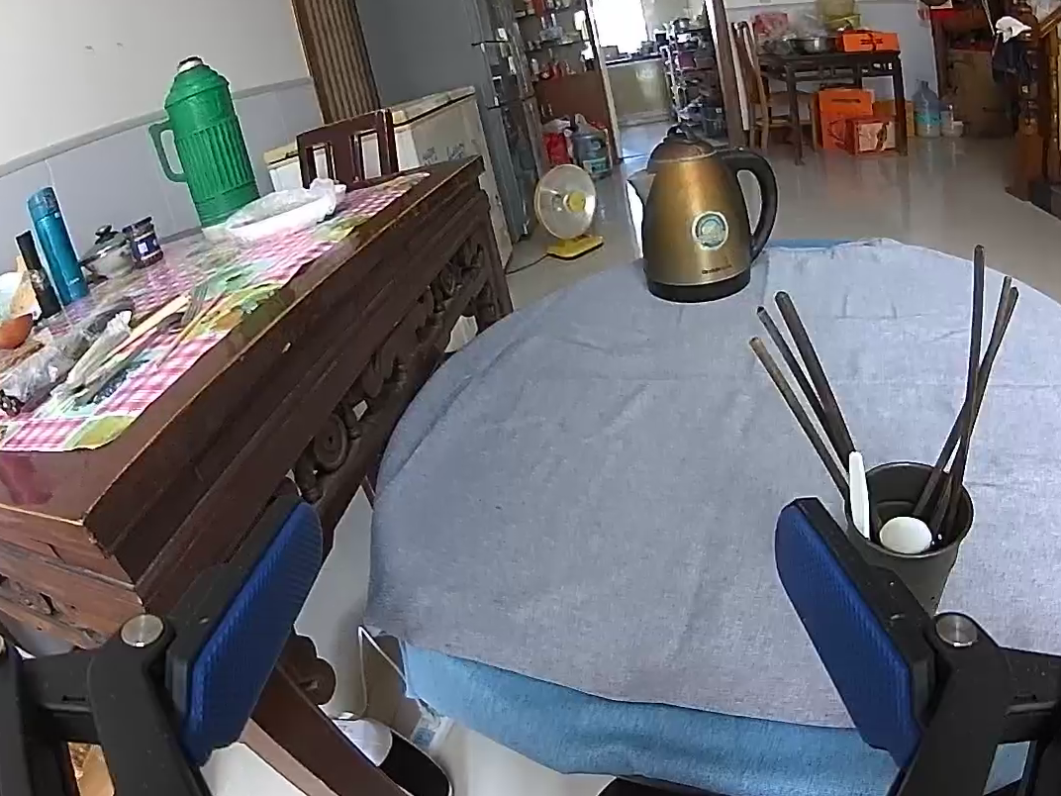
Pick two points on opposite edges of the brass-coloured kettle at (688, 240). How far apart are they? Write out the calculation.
Actual span ≈ 22.0 cm
Edges: (668, 299), (720, 148)
Span in the image = √((720 - 668)² + (299 - 148)²) = 160 px
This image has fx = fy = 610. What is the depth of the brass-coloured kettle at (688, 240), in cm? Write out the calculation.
Distance from the camera = focal length · actual span / span in the image = 610 · 22.0 / 160 = 83.9 cm
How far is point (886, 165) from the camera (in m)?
3.34
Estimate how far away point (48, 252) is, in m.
0.85
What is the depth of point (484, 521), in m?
0.52
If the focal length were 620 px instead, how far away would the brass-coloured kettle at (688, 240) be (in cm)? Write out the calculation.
Distance from the camera = focal length · actual span / span in the image = 620 · 22.0 / 160 = 85.2 cm
